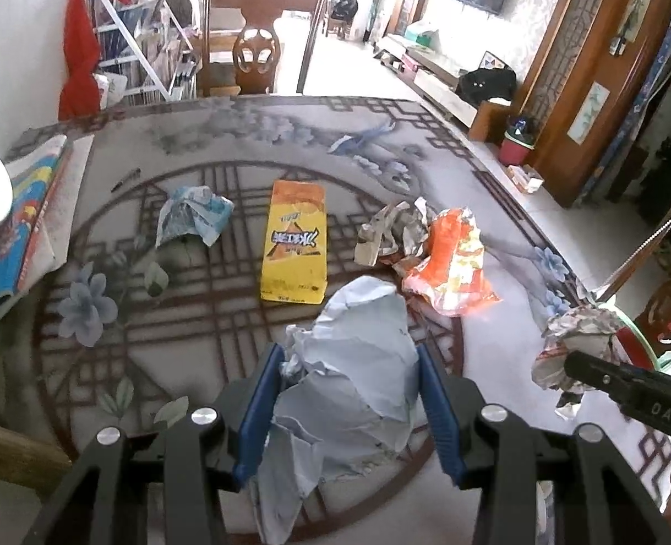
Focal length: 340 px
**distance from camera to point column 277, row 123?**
20.5 in.

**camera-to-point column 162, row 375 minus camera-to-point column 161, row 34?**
-32.0 in.

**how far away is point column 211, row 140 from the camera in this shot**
18.0 in.

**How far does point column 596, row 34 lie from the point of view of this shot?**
51.7 in.

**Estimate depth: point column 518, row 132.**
81.4 in.

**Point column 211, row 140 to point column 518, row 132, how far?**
92.8 in.

